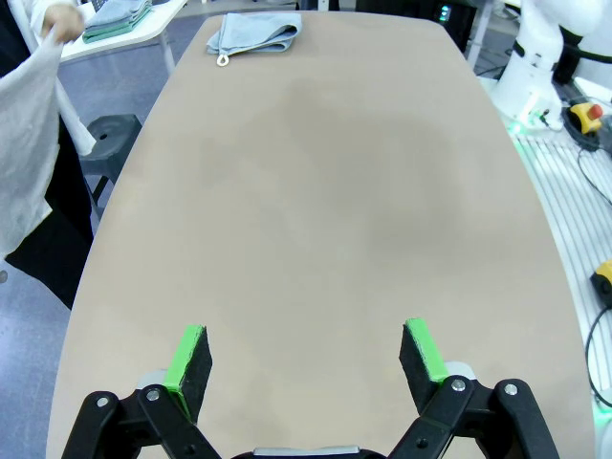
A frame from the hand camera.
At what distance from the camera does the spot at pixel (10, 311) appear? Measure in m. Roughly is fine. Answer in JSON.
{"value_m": 1.21}

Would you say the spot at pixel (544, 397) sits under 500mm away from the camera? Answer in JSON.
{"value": true}

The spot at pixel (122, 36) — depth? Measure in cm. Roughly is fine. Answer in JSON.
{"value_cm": 73}

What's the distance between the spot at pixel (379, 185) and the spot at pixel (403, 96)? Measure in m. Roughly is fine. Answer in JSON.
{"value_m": 0.21}

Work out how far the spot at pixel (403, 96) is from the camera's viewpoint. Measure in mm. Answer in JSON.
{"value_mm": 532}

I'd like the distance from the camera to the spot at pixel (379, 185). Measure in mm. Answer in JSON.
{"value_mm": 425}

